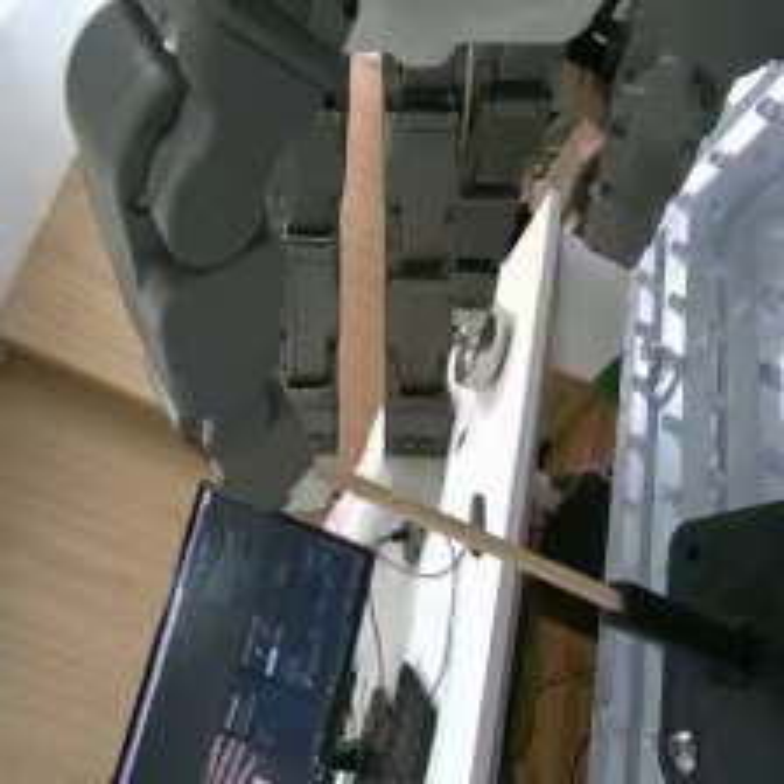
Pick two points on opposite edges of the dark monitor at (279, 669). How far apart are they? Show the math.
True size: about 31.8 cm
Edge pixels: (160, 634), (348, 690)
Size in the image = sqrt((348 - 160)^2 + (690 - 634)^2) = 196 px
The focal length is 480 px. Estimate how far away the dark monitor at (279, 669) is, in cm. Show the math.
Depth = focal length * true size / size in the image = 480 * 31.8 / 196 = 77.9 cm
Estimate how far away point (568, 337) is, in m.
0.646
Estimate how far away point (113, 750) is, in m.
2.116
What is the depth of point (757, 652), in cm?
14.3
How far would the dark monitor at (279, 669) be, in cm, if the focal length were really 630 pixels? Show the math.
Depth = focal length * true size / size in the image = 630 * 31.8 / 196 = 102.2 cm
